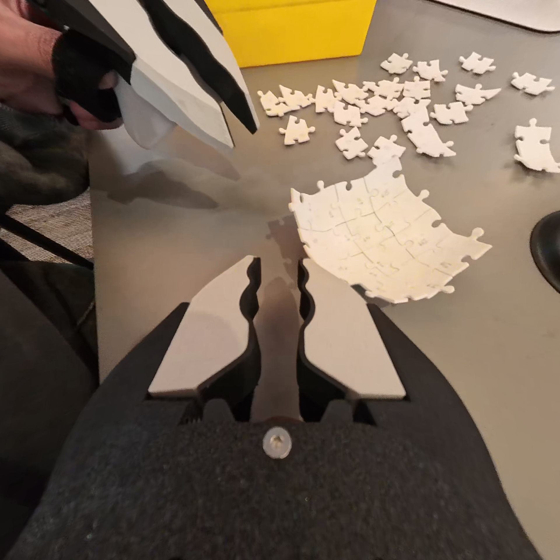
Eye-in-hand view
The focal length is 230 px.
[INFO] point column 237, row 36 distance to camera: 255 millimeters
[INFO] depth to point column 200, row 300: 94 millimeters
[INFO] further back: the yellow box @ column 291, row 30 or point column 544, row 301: The yellow box @ column 291, row 30
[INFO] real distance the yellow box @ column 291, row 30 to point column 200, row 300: 324 millimeters
